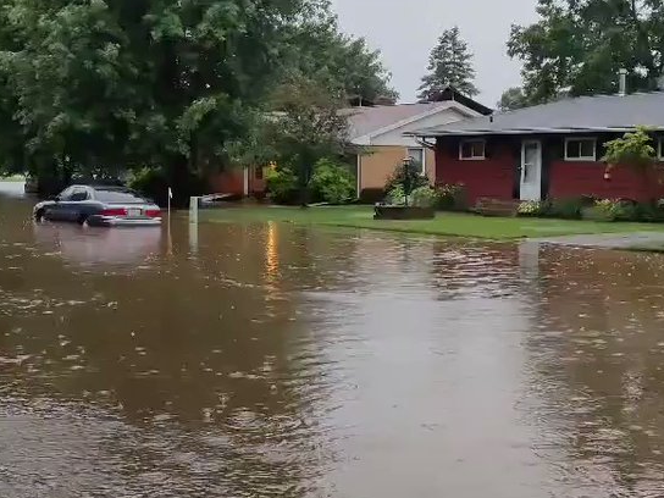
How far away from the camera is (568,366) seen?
417 inches

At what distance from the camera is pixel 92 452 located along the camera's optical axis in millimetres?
7445

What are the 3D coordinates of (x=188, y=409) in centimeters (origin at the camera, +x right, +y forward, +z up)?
(-108, 872, -120)

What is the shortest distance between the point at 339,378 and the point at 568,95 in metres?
47.0

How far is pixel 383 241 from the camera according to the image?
27.0m

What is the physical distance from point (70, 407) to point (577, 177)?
95.2 ft

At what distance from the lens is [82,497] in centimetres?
645

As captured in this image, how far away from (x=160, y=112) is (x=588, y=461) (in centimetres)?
3417

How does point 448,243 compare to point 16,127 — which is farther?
point 16,127

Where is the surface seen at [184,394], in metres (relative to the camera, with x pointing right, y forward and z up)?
(-1.17, 9.25, -1.16)

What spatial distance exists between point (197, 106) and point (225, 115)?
1979 millimetres

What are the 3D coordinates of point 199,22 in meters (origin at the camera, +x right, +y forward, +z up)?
(-4.48, 39.28, 7.66)

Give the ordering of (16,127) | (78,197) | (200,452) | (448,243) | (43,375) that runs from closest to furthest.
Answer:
(200,452) → (43,375) → (448,243) → (78,197) → (16,127)

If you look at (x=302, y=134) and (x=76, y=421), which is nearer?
(x=76, y=421)

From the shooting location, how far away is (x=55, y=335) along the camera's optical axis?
1224cm

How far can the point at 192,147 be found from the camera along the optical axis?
40.9 metres

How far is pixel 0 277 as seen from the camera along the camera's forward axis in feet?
59.1

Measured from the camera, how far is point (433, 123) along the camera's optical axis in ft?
157

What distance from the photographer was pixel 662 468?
7135 mm

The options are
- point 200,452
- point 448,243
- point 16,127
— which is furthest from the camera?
point 16,127

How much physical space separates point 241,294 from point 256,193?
31.5 m

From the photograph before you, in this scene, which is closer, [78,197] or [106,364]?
[106,364]

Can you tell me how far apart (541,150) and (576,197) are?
248cm
